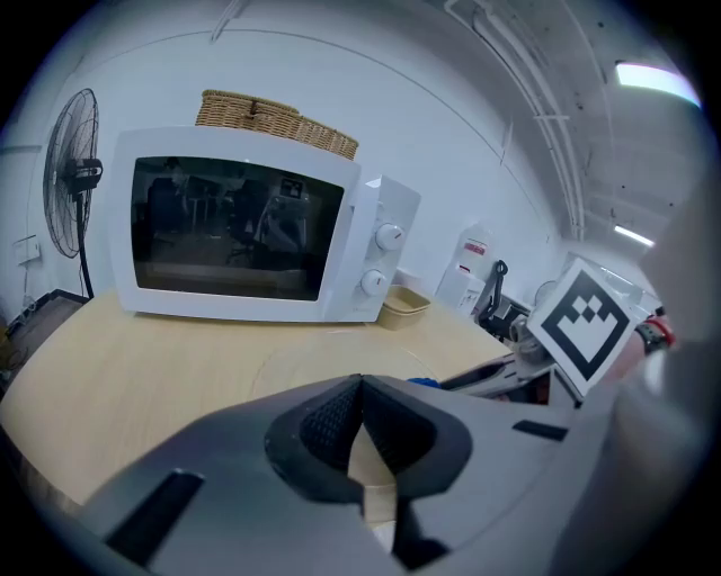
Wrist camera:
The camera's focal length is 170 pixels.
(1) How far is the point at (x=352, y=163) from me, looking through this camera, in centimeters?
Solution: about 18.4 centimeters
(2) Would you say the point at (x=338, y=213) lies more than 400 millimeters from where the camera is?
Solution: no
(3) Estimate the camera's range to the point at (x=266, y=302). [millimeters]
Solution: about 224 millimeters
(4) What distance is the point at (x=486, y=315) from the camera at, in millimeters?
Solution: about 1930 millimeters
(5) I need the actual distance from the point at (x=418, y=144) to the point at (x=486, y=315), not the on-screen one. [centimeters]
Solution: about 208.5 centimeters
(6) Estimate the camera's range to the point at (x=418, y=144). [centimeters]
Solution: about 98.5 centimeters
